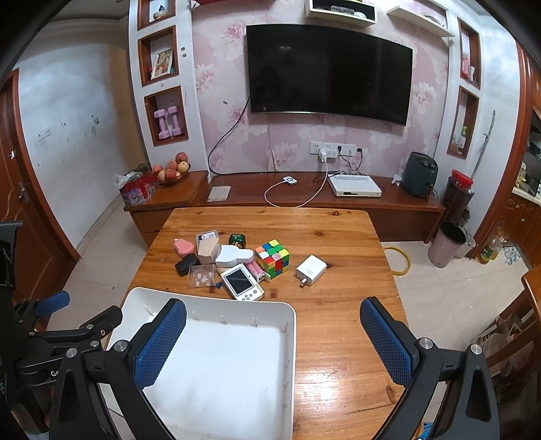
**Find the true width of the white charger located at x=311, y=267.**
about 2.5 inches

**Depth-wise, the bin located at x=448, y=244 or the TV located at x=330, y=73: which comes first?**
the TV

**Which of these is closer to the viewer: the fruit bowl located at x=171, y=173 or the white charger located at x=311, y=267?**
the white charger

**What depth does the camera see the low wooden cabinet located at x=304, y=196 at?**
about 47.9 inches

